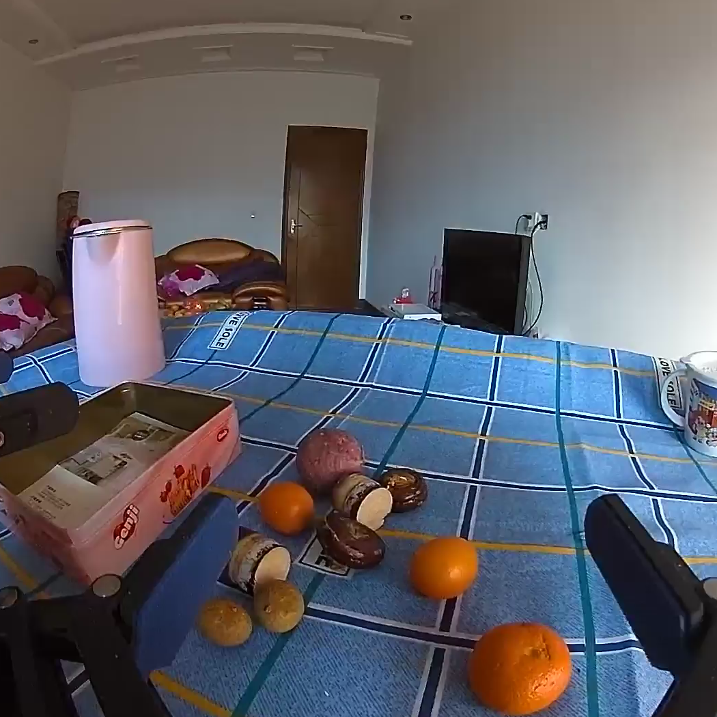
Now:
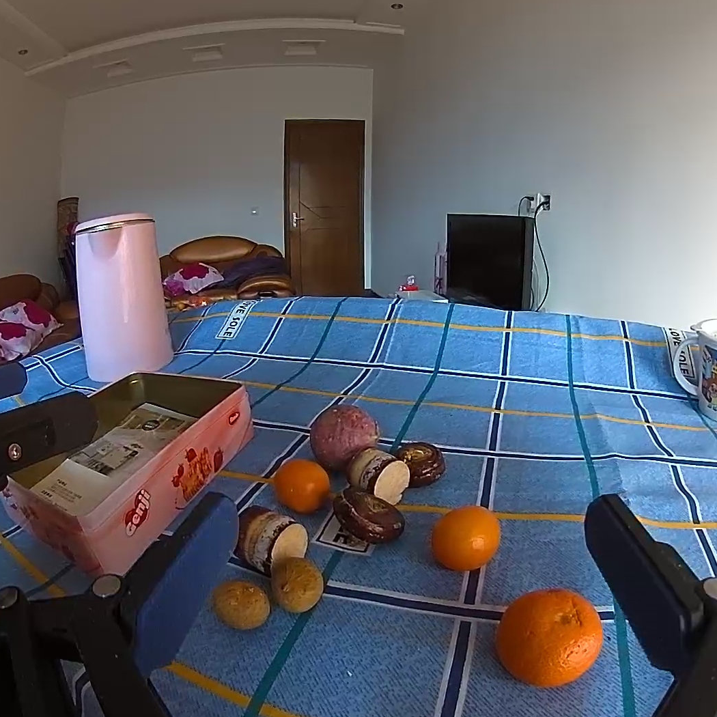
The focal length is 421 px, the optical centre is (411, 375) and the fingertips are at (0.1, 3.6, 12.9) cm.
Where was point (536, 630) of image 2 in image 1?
[506, 662]
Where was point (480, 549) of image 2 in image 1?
[457, 579]
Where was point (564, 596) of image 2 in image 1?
[535, 630]
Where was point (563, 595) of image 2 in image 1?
[534, 629]
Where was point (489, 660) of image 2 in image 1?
[461, 687]
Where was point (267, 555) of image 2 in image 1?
[250, 576]
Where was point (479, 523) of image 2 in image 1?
[457, 553]
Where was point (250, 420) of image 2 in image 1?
[238, 437]
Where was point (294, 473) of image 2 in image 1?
[279, 494]
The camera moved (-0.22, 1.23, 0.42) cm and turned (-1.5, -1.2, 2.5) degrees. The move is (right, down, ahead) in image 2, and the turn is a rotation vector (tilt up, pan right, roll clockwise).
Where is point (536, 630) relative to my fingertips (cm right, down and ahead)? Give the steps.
Same point in image 1: (506, 662)
Lens distortion: too large to triangulate
Depth: about 13.9 cm
Right of the camera: about 5.0 cm
Down from the camera: about 10.1 cm
Offset = (right, down, depth) - fingertips = (5.0, 10.1, 13.9) - (0.1, 3.6, 12.9) = (4.9, 6.5, 1.0) cm
Between the fingers? no
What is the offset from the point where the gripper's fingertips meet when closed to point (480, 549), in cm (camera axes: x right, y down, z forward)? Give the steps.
Same point in image 1: (457, 579)
Lens distortion: too large to triangulate
Depth: about 20.2 cm
Right of the camera: about 3.6 cm
Down from the camera: about 9.0 cm
Offset = (right, down, depth) - fingertips = (3.6, 9.0, 20.2) - (0.1, 3.6, 12.9) = (3.5, 5.4, 7.3) cm
Between the fingers? no
